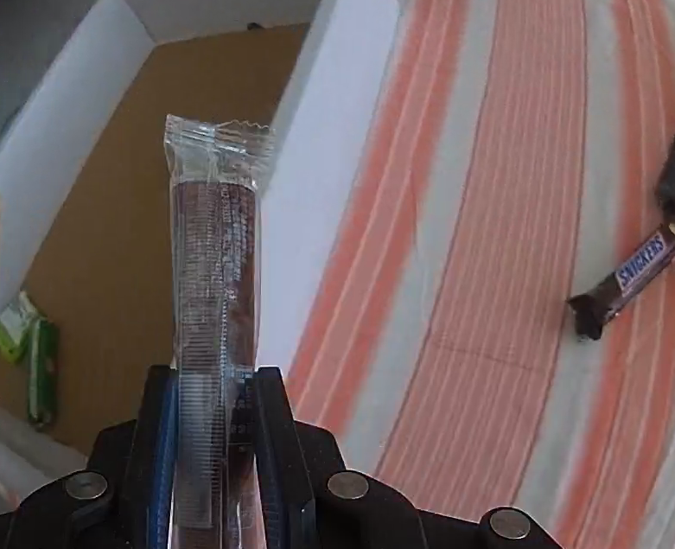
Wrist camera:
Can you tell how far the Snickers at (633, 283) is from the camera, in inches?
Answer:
10.9 in
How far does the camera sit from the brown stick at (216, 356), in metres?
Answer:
0.115 m
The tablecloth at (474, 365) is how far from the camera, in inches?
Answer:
12.0 in
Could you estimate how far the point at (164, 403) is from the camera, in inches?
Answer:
3.9 in
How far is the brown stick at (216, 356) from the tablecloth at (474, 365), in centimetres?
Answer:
22.2 cm
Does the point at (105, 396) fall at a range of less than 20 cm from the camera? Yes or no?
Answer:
no
